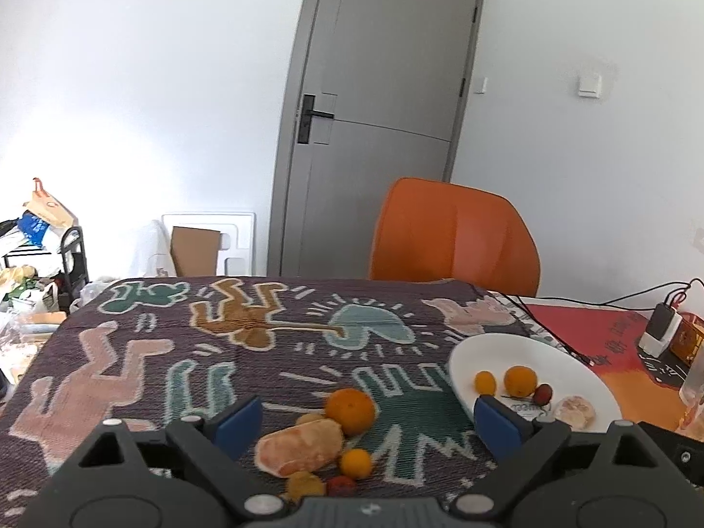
Width of the round orange at <348, 406> please. Use millimeters. Answer in a sentence.
The width across the round orange at <348, 406> works out to 42 millimetres.
Which has the larger distance to the camera, the round white ceramic plate at <488, 351> or the round orange at <348, 406>? Answer in a sentence.
Checking the round white ceramic plate at <488, 351> against the round orange at <348, 406>, the farther from the camera turns out to be the round white ceramic plate.
